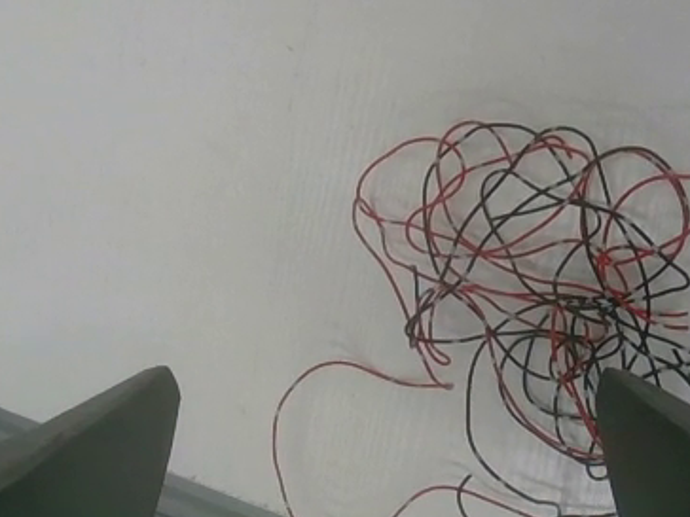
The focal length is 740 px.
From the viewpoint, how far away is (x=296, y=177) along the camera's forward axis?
13.91 inches

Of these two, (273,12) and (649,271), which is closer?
(649,271)

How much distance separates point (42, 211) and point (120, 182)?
5.8 cm

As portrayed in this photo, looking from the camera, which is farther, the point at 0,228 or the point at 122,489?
the point at 0,228

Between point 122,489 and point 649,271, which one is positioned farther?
point 649,271

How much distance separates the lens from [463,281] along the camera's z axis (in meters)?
0.32

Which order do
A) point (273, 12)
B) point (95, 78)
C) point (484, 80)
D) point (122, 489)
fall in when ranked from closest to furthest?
point (122, 489) → point (484, 80) → point (273, 12) → point (95, 78)

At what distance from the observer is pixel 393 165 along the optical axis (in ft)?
1.09

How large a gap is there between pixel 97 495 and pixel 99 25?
0.34 m

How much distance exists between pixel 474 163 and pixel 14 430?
31.7cm

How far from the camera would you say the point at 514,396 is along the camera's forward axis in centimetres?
31.2

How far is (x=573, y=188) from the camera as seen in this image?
29.8 cm

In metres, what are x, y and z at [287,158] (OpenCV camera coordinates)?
(-0.027, -0.047, 0.355)

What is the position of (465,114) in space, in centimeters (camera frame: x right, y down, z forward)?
(5.2, -6.1, 31.7)

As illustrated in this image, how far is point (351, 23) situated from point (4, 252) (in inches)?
9.68

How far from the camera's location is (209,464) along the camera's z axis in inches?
15.10

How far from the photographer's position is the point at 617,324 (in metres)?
0.29

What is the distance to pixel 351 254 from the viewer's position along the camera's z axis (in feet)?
1.12

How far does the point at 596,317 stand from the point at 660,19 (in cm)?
11.8

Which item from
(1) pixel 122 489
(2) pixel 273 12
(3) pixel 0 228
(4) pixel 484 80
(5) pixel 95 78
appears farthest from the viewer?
(3) pixel 0 228

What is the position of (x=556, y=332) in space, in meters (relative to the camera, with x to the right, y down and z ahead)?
(0.088, 0.031, 0.302)

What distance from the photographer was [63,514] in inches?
3.96

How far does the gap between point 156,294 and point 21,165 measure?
11.5 cm
